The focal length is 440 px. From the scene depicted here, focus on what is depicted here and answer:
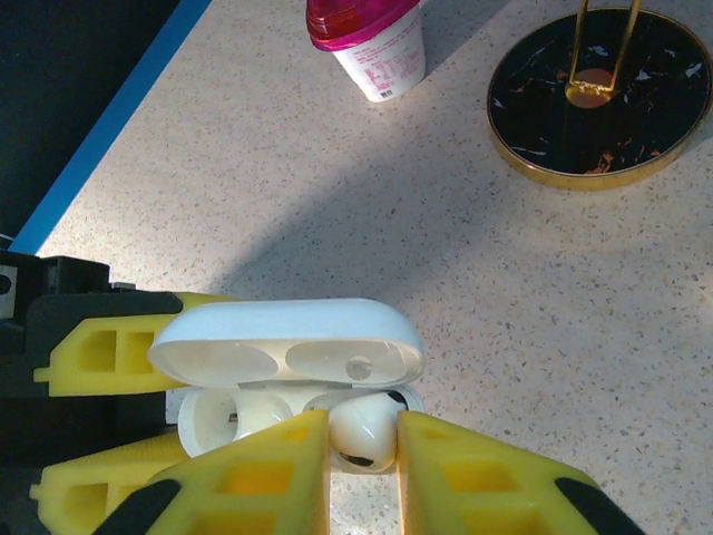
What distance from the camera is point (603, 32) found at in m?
0.341

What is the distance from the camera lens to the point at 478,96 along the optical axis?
15.26 inches

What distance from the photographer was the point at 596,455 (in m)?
0.277

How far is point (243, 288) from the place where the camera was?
0.413 m

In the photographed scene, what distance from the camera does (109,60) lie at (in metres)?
0.581

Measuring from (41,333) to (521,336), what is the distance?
0.941ft

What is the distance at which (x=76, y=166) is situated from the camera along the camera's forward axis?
58.2cm

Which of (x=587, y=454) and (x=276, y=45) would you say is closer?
(x=587, y=454)

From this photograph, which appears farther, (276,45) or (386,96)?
(276,45)

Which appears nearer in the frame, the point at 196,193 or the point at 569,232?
the point at 569,232

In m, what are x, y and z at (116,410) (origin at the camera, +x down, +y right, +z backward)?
(0.046, -0.079, -0.142)

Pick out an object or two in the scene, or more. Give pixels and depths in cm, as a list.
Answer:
- gold-rimmed black disc [602,94]: 32.7 cm
- charging case [240,418]: 10.4 cm
- pink-lidded cup [373,45]: 34.4 cm

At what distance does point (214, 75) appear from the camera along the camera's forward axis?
1.721 ft

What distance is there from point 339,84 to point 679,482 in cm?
42.8

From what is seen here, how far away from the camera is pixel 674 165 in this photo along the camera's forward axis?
313 mm

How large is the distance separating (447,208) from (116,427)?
0.290 metres

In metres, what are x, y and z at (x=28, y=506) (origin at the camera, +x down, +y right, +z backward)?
(0.056, -0.079, -0.104)

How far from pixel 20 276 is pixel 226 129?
15.50 inches
